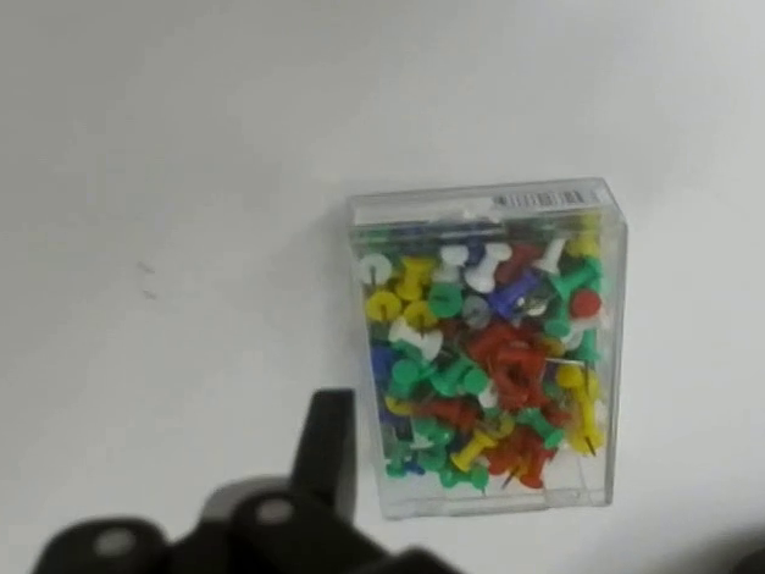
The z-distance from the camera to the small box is 231 mm.
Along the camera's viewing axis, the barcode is 222 mm out.
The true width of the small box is 66 mm.
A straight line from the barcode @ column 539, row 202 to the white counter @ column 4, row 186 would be 135 mm long.
